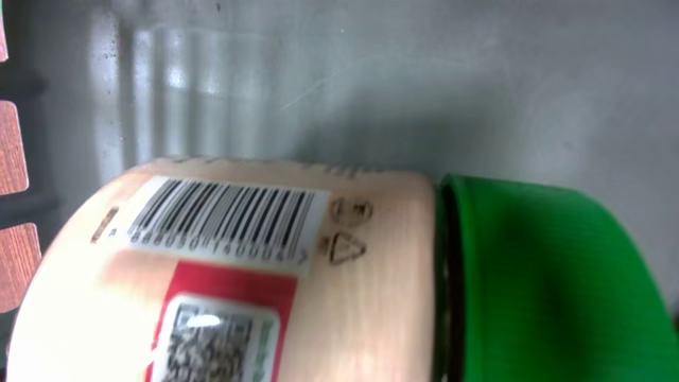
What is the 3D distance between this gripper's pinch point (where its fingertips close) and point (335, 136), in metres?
0.049

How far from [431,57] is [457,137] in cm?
2.1

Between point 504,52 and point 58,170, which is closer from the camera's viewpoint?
point 504,52

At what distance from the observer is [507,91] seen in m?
0.083

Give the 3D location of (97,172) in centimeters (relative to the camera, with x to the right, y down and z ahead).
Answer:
(-7.9, -0.6, 11.1)

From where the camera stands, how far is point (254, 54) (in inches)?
3.70

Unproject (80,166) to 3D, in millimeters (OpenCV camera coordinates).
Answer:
(-83, -8, 108)

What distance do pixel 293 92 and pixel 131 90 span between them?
0.052 meters

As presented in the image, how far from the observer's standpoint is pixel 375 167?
0.095 m

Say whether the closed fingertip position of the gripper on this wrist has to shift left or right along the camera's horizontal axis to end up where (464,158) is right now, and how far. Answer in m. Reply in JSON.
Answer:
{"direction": "right", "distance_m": 0.033}

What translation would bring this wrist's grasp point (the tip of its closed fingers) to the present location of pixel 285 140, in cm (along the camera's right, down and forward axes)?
(-1.5, -4.8, 0.3)

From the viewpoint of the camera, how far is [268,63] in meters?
0.094

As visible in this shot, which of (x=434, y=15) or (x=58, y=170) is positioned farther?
(x=58, y=170)

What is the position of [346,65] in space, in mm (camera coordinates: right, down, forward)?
(1, -33, 90)

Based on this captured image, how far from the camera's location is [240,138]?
3.98 inches

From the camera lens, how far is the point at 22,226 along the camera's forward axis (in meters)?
0.100

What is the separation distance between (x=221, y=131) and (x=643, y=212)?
0.113 m

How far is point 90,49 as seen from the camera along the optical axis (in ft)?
0.329

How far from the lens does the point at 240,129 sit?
3.96 inches

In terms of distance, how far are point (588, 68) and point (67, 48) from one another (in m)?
0.138

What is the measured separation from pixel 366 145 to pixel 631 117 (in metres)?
0.062

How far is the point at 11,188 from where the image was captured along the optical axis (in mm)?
95

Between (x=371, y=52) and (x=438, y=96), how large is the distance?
2.0cm
